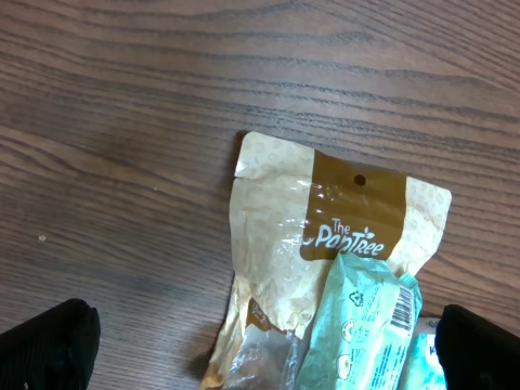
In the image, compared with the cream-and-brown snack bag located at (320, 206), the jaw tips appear lower.
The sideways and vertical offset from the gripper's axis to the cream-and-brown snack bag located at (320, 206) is 3.2 cm right and 2.1 cm down.
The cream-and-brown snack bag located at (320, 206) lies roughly 11.4 cm from the fingertips.
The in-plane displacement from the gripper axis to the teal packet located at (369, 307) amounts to 6.1 cm right and 7.3 cm down.
